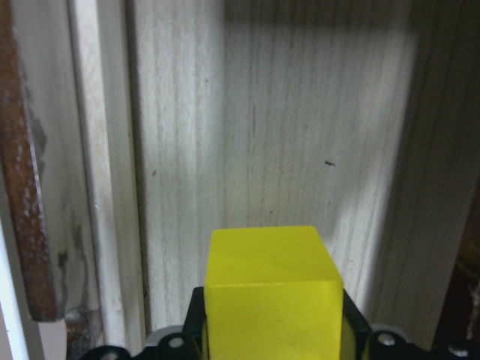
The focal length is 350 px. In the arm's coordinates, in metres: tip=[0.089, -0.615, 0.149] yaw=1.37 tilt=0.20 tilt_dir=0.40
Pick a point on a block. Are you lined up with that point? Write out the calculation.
Block: pixel (274, 294)
Spot straight below the gripper: (269, 306)
Gap right in the picture ≈ -0.003 m
Gap up in the picture ≈ 0.026 m
Picture right, in the arm's axes = (cos(yaw), sin(yaw)) = (cos(1.37), sin(1.37)) = (0.199, 0.980)
Picture up, in the arm's axes = (-sin(yaw), cos(yaw)) = (-0.980, 0.199)
Move = gap right × picture right + gap up × picture up = -0.003 × (0.199, 0.980) + 0.026 × (-0.980, 0.199) = (-0.026, 0.002) m
Goal = tip + move = (0.089, -0.615) + (-0.026, 0.002) = (0.063, -0.613) m
Distance to move = √((-0.026)² + 0.002²) = 0.026 m
Lined up (within 0.02 m)? 0.026 ≥ 0.02, so no
